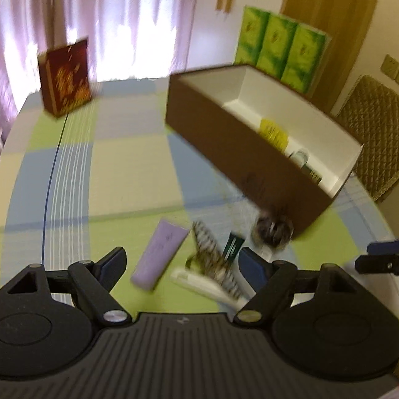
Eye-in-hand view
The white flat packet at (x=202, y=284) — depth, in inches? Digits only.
10.4

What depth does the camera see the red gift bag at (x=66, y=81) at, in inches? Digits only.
14.5

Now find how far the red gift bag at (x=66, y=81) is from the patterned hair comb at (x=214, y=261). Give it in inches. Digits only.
17.4

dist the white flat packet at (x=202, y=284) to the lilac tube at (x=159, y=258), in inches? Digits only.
2.4

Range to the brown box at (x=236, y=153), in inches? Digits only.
13.7

